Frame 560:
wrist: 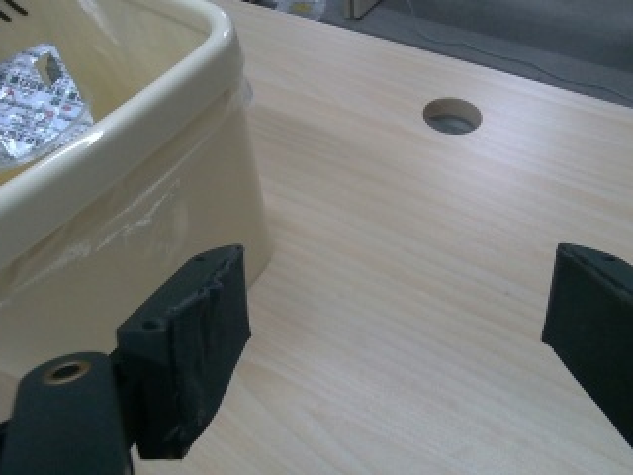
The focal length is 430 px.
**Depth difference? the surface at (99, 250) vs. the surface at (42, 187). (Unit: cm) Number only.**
2.9

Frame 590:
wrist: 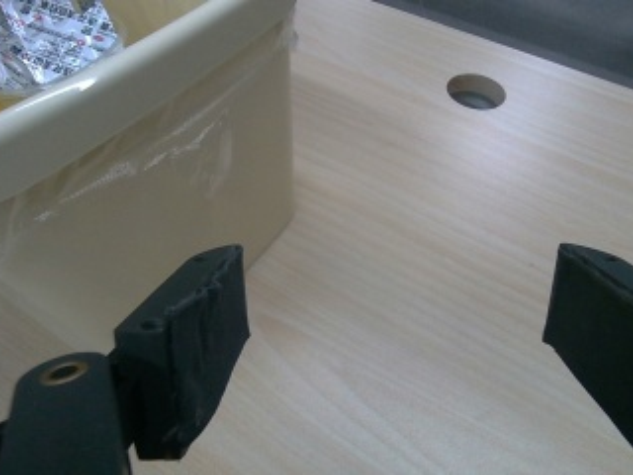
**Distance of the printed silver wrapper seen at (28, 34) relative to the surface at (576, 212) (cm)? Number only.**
32.6

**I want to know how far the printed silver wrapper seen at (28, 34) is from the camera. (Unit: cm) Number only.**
21.6

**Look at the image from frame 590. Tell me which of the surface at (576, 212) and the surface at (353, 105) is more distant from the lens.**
surface at (353, 105)

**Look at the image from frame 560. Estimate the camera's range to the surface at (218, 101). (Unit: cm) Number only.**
17.7

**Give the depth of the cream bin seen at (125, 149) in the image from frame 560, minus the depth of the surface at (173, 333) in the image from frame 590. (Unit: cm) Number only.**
8.0

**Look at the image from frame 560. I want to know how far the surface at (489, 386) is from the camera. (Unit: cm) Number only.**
22.4

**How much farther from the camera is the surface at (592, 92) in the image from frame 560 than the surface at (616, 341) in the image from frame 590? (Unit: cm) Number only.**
128.3

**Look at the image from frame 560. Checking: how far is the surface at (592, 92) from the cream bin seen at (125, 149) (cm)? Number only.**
162.6

